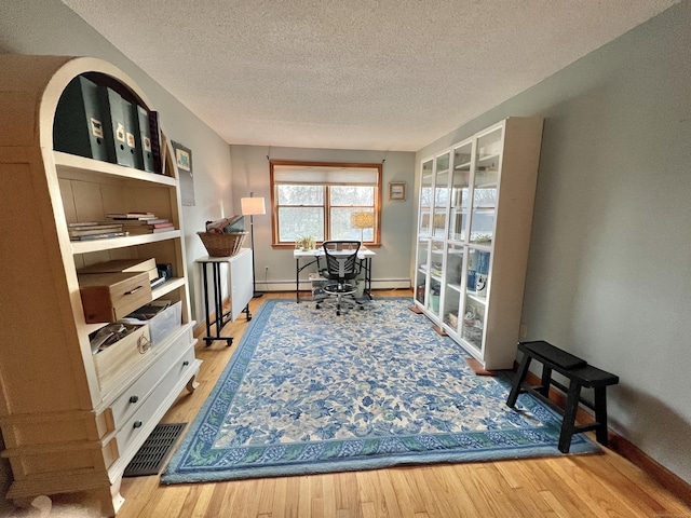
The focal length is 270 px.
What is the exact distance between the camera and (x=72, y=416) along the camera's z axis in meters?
1.04

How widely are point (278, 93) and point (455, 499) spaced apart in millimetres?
2832

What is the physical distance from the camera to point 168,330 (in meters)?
1.65

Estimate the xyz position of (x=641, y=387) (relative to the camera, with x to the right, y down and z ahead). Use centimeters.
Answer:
(152, 66, 136)

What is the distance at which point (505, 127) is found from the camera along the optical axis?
6.16ft

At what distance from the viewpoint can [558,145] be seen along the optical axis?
1.82m

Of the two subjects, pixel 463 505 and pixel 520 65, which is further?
pixel 520 65

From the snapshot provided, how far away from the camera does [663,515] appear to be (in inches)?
44.3

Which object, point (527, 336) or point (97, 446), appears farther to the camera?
point (527, 336)

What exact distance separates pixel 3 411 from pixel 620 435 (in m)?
2.87

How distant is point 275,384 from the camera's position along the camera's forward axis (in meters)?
1.99

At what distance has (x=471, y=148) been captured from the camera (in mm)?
2361

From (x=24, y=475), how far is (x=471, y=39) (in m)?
2.91

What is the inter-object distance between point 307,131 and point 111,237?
2.54m

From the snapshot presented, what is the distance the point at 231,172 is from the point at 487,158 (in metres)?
3.39

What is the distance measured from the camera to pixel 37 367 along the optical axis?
1.01 metres

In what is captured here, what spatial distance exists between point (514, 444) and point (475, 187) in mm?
1861

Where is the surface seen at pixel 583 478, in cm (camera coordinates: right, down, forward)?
(116, 107, 129)

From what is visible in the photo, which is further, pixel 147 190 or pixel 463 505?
pixel 147 190

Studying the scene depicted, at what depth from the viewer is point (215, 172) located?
3.34 m

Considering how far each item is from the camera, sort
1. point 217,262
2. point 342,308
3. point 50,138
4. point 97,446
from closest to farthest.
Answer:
point 50,138 → point 97,446 → point 217,262 → point 342,308

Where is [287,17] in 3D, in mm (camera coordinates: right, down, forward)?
(-288, -1202, 1324)

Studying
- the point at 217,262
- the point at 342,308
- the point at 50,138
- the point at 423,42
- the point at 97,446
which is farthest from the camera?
the point at 342,308
